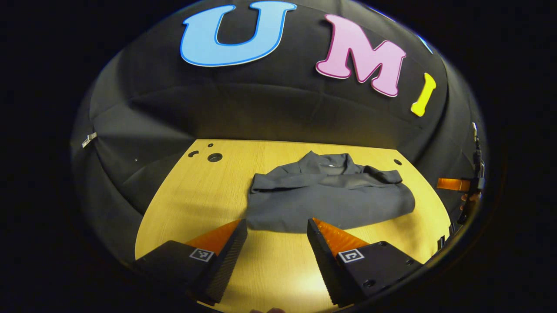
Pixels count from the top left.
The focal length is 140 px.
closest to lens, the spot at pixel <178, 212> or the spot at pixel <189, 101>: the spot at pixel <178, 212>
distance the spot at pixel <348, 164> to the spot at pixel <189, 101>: 0.606 meters
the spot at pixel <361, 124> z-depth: 0.483 meters
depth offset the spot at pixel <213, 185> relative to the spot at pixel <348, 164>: -0.094 meters
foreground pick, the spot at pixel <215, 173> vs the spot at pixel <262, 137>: the spot at pixel <215, 173>
